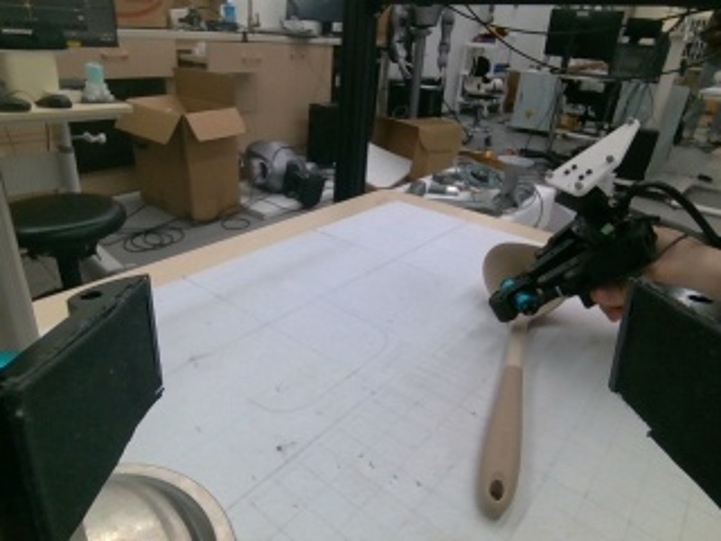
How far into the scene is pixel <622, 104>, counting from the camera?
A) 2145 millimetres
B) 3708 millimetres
B
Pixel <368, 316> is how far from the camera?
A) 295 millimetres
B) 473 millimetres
B
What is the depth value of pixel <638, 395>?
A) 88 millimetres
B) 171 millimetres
A
